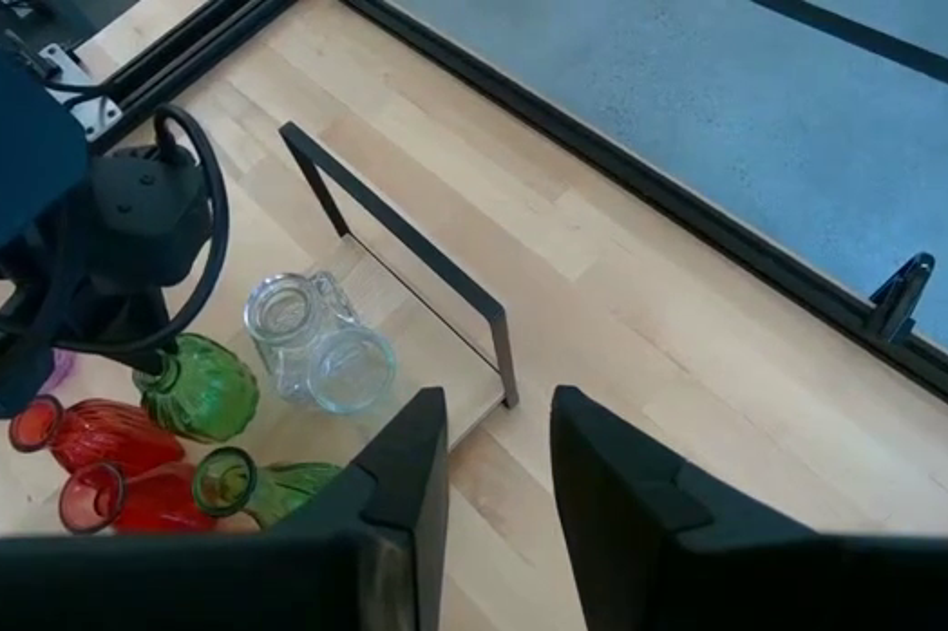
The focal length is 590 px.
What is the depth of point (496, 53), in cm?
173.1
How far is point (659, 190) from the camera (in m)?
0.504
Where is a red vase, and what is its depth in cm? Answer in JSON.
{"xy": [104, 431], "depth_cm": 39.1}
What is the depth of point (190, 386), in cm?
33.7
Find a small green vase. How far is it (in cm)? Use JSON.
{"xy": [237, 487], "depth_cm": 30.0}
